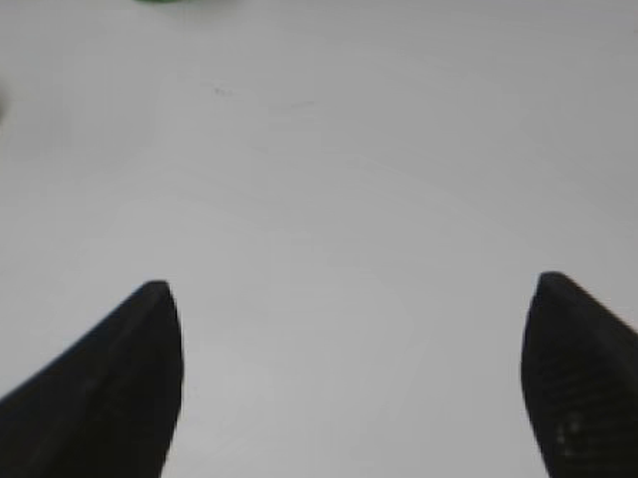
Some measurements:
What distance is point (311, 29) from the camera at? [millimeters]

496 millimetres

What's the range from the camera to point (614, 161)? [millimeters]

407 millimetres

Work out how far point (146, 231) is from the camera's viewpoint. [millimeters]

408 millimetres

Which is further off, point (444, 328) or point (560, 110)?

Point (560, 110)

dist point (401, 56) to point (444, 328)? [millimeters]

207 millimetres

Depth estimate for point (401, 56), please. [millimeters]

473 millimetres

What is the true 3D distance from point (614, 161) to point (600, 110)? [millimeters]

43 millimetres

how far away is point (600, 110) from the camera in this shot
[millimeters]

431 millimetres

